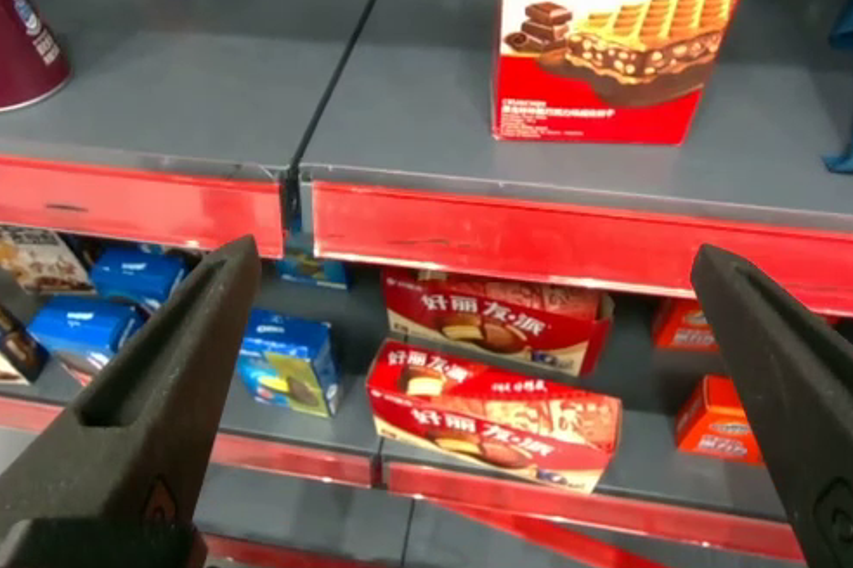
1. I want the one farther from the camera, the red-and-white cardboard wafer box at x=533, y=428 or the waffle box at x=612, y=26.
red-and-white cardboard wafer box
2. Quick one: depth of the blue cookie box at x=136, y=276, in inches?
24.1
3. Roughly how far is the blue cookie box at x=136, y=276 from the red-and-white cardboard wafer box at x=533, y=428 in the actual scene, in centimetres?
44.9
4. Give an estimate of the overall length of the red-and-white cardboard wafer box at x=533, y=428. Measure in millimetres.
233
